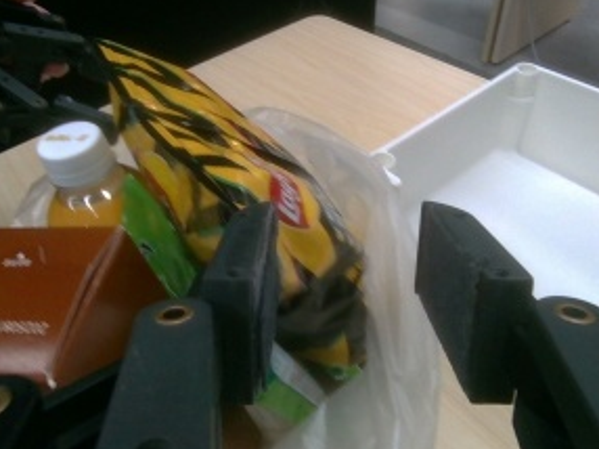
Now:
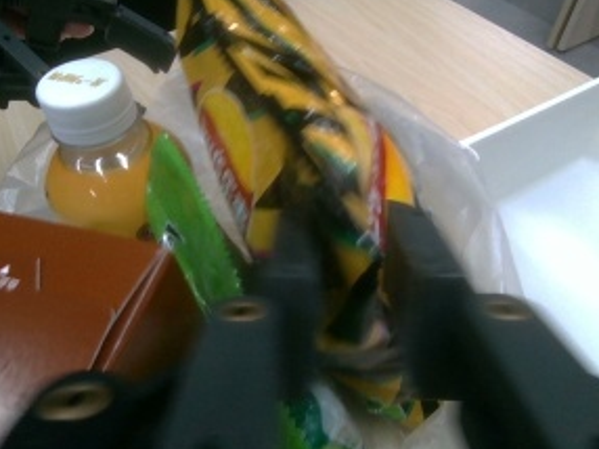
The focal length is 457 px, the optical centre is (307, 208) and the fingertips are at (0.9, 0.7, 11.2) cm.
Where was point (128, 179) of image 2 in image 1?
[111, 209]
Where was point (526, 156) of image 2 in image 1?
[442, 153]
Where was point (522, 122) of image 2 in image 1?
[429, 126]
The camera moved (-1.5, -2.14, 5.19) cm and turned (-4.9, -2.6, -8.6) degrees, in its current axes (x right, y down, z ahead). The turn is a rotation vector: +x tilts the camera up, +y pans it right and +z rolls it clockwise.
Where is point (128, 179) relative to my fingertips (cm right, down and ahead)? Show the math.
Same point in image 1: (111, 209)
Lens distortion: small
With the camera's turn undone = (111, 209) rotated by (4.9, 2.6, 8.6) degrees = (139, 143)
Shift in y = 143 − 179 = -36 px
Pixels from centre = 143 − 208 = -65 px
Depth = (focal length × move down − pixels from centre × move ahead) / shift = (457 × (-2.14) − (-65) × 5.19) / (-36) = (-977.98 − (-337.35)) / (-36) = -640.63 / (-36) = 17.8 cm
Right of the camera = (x − centre x) × depth / focal length = (128 − 307) × 17.8 / 457 = -7.0 cm
Down from the camera = (y − centre y) × depth / focal length = (179 − 208) × 17.8 / 457 = -1.1 cm
From the fingertips = (right, down, depth) − fingertips = (-7.0, -1.1, 17.8) − (0.9, 0.7, 11.2) = (-7.9, -1.8, 6.6) cm
If I closed now, would that point be between the fingertips? no
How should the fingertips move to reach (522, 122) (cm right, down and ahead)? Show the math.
Same point in image 1: (429, 126)
Lens distortion: small
With the camera's turn undone = (429, 126) rotated by (4.9, 2.6, 8.6) degrees = (468, 105)
Shift in x = 468 − 522 = -54 px
Pixels from centre = 468 − 307 = 161 px
Depth = (focal length × move right − pixels from centre × move ahead) / shift = (457 × (-1.5) − 161 × 5.19) / (-54) = (-685.5 − 835.59) / (-54) = -1521.09 / (-54) = 28.2 cm
Right of the camera = (x − centre x) × depth / focal length = (522 − 307) × 28.2 / 457 = 13.3 cm
Down from the camera = (y − centre y) × depth / focal length = (122 − 208) × 28.2 / 457 = -5.3 cm
From the fingertips = (right, down, depth) − fingertips = (13.3, -5.3, 28.2) − (0.9, 0.7, 11.2) = (12.4, -6.0, 17.0) cm
If I closed now, would that point be between the fingertips? no
